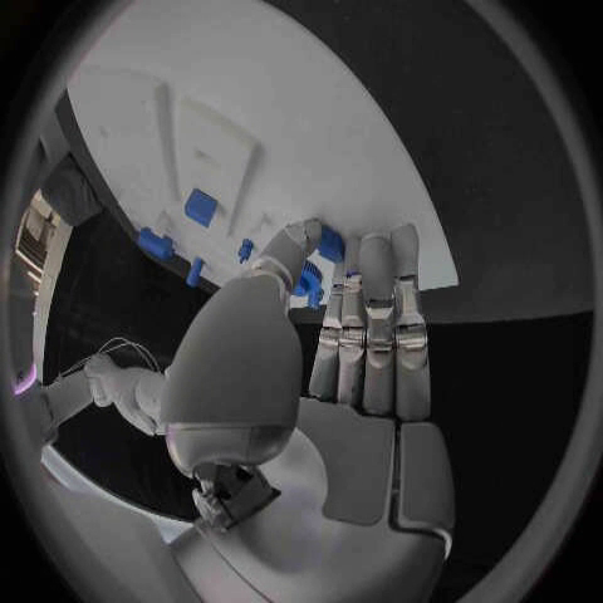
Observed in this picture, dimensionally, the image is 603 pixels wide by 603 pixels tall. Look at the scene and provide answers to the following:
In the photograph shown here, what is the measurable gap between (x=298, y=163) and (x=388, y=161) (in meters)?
0.049

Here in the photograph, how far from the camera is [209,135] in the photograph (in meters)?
0.068

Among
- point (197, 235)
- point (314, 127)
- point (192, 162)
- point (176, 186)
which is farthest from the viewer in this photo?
point (197, 235)

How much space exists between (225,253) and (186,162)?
0.414ft

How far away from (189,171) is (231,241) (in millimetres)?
92

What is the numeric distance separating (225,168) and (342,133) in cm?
7.1

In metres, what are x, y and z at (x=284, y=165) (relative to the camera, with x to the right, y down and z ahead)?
(-0.012, -0.065, 0.087)

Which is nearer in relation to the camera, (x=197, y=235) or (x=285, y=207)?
(x=285, y=207)

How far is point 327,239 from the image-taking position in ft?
0.377

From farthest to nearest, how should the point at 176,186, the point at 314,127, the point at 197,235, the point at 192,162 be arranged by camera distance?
the point at 197,235 → the point at 176,186 → the point at 192,162 → the point at 314,127

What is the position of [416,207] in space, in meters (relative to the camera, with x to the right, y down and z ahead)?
(0.065, -0.045, 0.081)

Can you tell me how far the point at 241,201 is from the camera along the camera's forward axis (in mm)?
123

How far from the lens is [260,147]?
0.262 feet

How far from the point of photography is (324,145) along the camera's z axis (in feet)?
0.234

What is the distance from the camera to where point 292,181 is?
3.76 inches

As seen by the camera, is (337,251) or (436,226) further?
(337,251)

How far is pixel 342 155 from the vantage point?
0.240 ft

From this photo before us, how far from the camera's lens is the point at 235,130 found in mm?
70

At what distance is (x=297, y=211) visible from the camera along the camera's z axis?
11.6 centimetres

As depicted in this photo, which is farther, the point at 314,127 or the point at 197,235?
the point at 197,235

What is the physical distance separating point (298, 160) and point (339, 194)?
1.15 inches

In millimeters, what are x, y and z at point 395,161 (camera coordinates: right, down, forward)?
(44, -56, 66)

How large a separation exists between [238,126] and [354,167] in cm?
6.6
